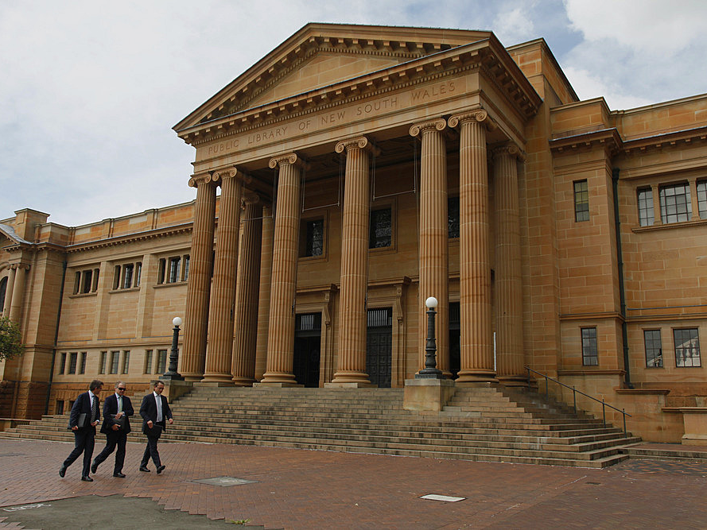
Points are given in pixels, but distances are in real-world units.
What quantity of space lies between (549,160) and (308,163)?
34.0ft

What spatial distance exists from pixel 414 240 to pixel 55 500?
71.5 ft

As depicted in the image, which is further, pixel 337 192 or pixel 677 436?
pixel 337 192

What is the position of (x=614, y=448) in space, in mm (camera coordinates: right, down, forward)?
(6972, 4910, 17081)

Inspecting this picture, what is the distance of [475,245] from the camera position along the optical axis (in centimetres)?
2235

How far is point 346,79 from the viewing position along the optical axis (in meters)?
26.8

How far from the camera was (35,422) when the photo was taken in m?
25.4

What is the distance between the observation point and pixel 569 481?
12118mm

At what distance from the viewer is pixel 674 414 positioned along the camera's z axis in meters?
20.8

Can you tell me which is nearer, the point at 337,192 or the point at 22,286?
the point at 337,192

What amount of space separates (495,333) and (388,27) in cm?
1283

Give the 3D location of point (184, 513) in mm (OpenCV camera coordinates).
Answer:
(-2277, 3345, 8598)

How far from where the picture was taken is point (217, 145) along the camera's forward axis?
99.1 feet

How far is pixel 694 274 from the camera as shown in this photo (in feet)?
79.1

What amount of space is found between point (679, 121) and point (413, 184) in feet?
37.3

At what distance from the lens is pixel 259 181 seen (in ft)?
104

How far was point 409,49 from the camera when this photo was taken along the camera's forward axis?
994 inches

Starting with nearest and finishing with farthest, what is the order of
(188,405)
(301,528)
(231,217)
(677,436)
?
(301,528) < (677,436) < (188,405) < (231,217)

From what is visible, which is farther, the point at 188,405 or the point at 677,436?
the point at 188,405

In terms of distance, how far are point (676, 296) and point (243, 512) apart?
2090 centimetres

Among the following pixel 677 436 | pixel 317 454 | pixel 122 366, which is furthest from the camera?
pixel 122 366

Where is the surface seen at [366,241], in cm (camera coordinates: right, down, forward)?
(50, -94, 2508)

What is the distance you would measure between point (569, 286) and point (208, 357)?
15426mm
